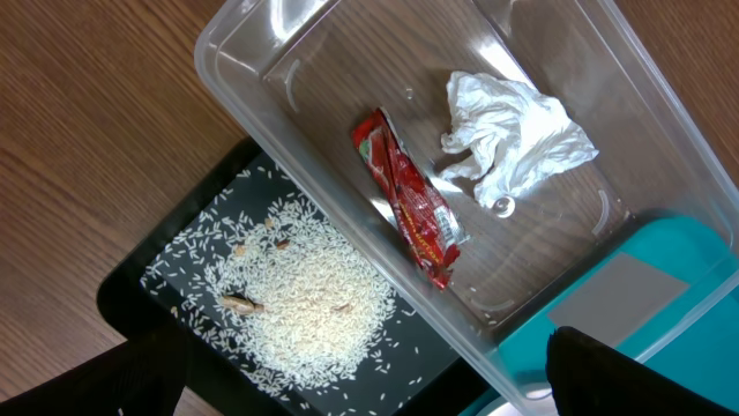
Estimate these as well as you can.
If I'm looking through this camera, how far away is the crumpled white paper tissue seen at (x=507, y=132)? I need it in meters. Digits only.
0.244
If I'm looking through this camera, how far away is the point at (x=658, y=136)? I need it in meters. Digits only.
0.316
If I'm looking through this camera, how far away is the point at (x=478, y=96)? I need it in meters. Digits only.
0.242
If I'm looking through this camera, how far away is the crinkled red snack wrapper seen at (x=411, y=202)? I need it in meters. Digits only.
0.285
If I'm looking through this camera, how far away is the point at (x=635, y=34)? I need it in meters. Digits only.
0.299
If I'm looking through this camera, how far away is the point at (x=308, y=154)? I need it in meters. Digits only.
0.282
